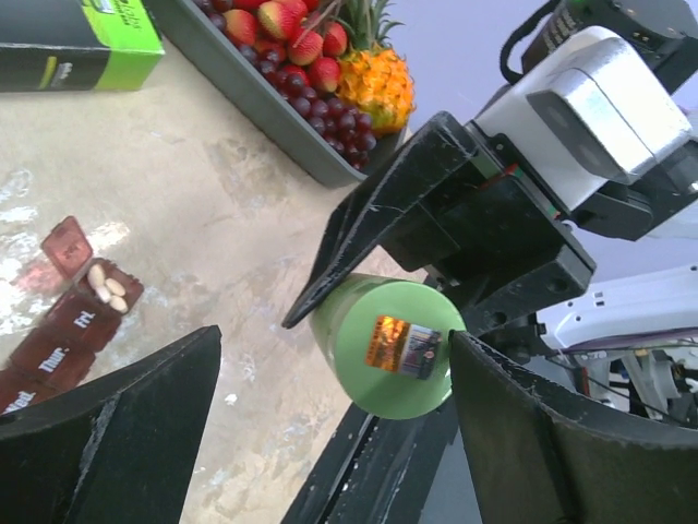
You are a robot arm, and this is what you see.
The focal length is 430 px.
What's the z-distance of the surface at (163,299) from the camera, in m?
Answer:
0.337
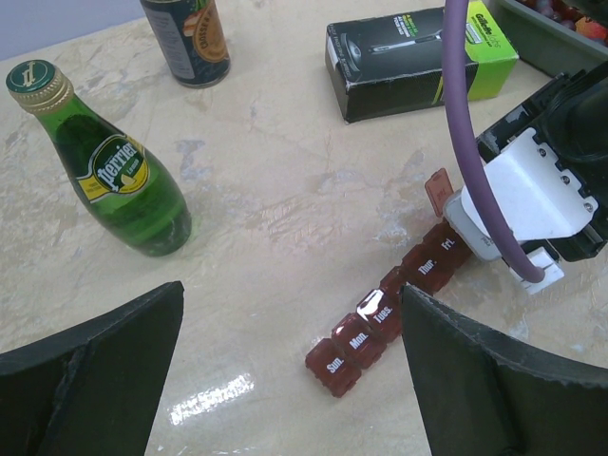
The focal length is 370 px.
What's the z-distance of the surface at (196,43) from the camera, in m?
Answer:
0.390
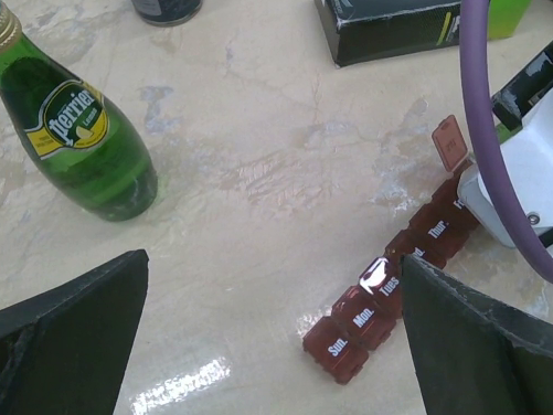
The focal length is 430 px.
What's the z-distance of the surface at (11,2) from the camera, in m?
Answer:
0.472
